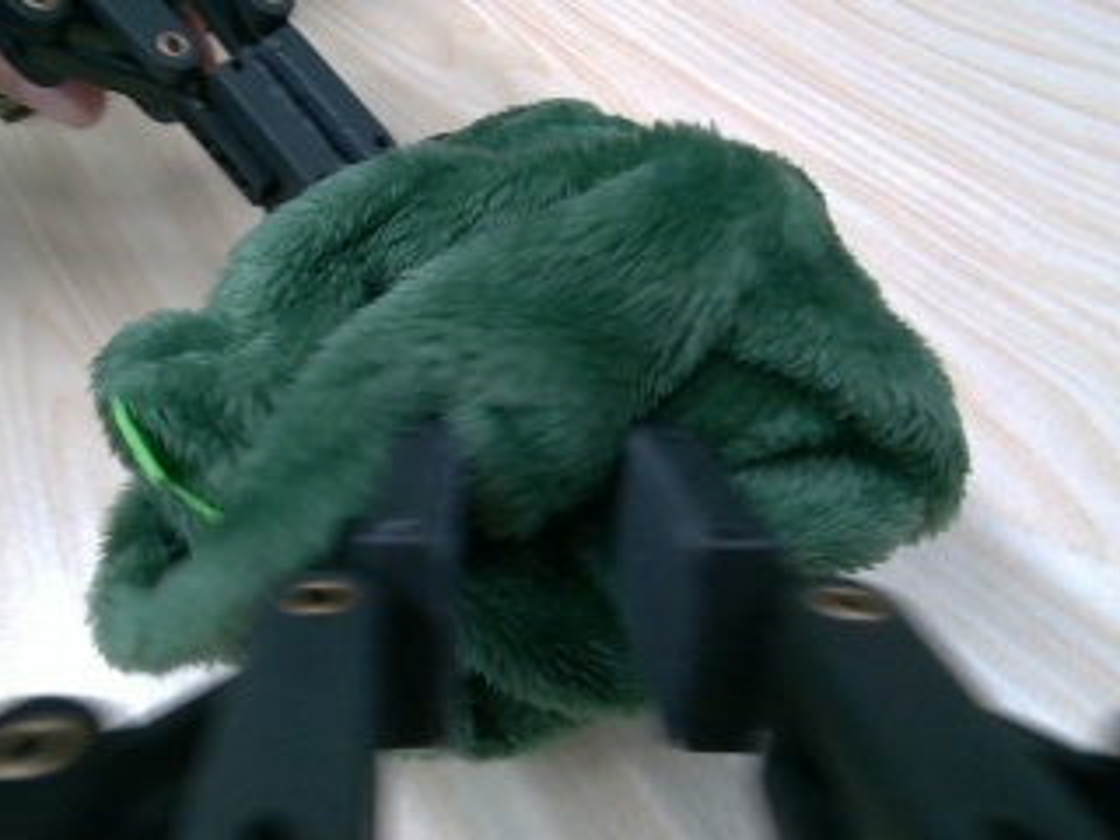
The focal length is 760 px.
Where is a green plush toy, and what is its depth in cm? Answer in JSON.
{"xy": [572, 274], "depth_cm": 9.1}
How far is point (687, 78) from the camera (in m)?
0.251
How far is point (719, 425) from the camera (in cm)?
9.6
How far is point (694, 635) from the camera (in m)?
0.070
